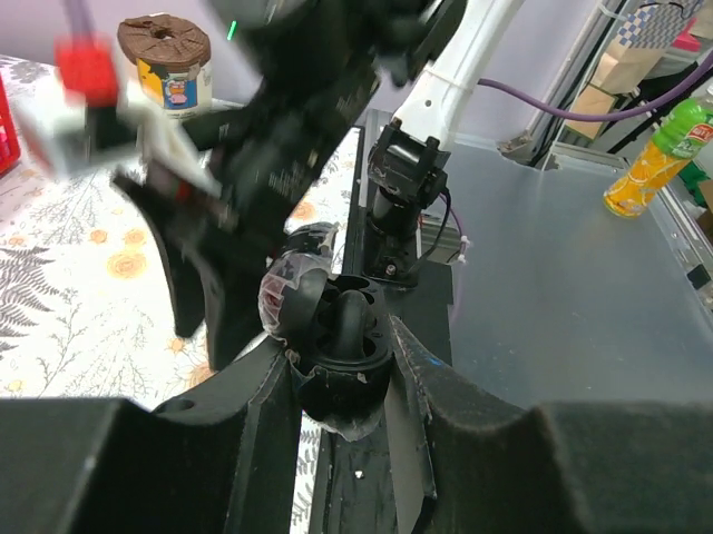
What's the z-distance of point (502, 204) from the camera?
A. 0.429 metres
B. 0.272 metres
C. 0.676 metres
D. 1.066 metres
C.
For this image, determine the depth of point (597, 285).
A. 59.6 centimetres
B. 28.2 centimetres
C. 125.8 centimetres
A.
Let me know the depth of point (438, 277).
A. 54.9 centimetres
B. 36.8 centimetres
A.
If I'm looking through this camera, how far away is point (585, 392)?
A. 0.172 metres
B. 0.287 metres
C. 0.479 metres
C.
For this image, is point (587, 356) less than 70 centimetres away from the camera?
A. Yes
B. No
A.
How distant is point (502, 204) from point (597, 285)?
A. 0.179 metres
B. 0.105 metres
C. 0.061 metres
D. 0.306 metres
A.
